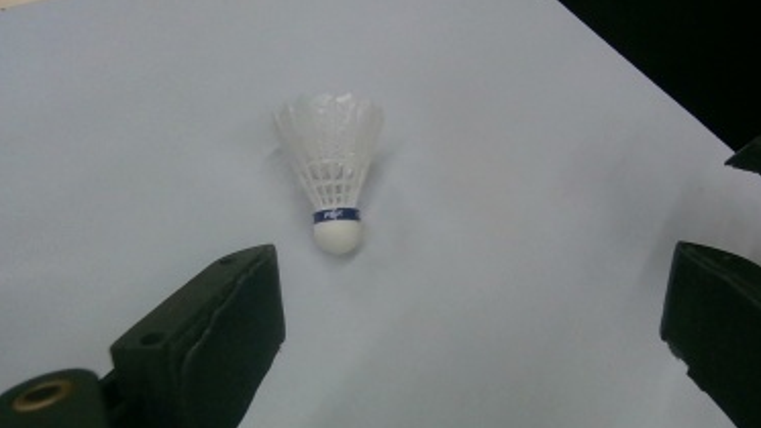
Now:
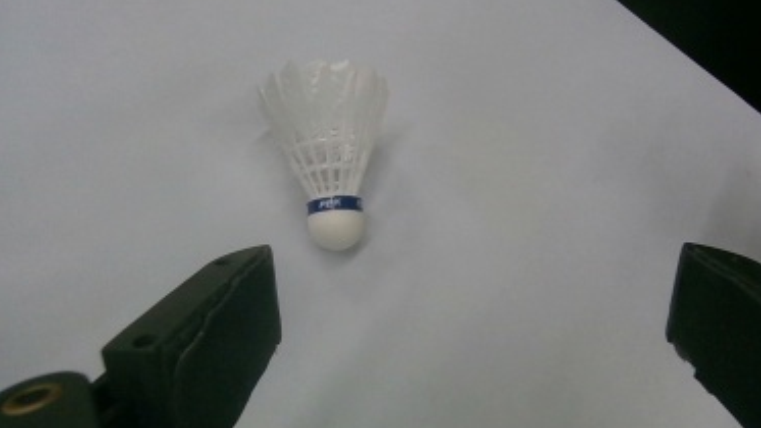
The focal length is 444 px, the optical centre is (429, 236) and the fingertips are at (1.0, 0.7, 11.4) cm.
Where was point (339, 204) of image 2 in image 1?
[341, 215]
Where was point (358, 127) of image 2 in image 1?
[357, 150]
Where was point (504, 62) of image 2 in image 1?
[487, 86]
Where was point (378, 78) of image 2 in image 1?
[375, 109]
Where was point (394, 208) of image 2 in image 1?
[388, 216]
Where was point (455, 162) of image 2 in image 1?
[442, 176]
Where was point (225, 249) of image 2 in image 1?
[233, 249]
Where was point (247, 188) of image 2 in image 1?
[260, 199]
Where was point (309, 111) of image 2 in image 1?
[316, 136]
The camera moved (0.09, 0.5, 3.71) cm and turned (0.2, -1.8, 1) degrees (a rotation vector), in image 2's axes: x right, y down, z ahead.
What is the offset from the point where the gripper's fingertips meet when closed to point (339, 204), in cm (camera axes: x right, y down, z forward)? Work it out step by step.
In image 1: (341, 215)
Lens distortion: small
With the camera's turn undone = (341, 215) rotated by (-0.2, 1.8, -1) degrees = (355, 218)
Disparity in x = 355 − 339 = 16 px
Pixels from centre = 355 − 429 = -74 px
Depth = (focal length × move right − pixels from centre × move ahead) / disparity = (444 × 0.09 − (-74) × 3.71) / 16 = (39.96 − (-274.54)) / 16 = 314.5 / 16 = 19.7 cm
Right of the camera = (x − centre x) × depth / focal length = (339 − 429) × 19.7 / 444 = -4.0 cm
Down from the camera = (y − centre y) × depth / focal length = (204 − 236) × 19.7 / 444 = -1.4 cm
Offset = (right, down, depth) − fingertips = (-4.0, -1.4, 19.7) − (1.0, 0.7, 11.4) = (-5.0, -2.1, 8.3) cm
Between the fingers? no
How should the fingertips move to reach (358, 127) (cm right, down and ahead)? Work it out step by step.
In image 1: (357, 150)
Lens distortion: small
With the camera's turn undone = (357, 150) rotated by (-0.2, 1.8, -1) degrees = (370, 153)
Disparity in y = 153 − 127 = 26 px
Pixels from centre = 153 − 236 = -83 px
Depth = (focal length × move down − pixels from centre × move ahead) / disparity = (444 × 0.5 − (-83) × 3.71) / 26 = (222 − (-307.93)) / 26 = 529.93 / 26 = 20.4 cm
Right of the camera = (x − centre x) × depth / focal length = (358 − 429) × 20.4 / 444 = -3.3 cm
Down from the camera = (y − centre y) × depth / focal length = (127 − 236) × 20.4 / 444 = -5.0 cm
Offset = (right, down, depth) − fingertips = (-3.3, -5.0, 20.4) − (1.0, 0.7, 11.4) = (-4.3, -5.7, 9.0) cm
Between the fingers? no
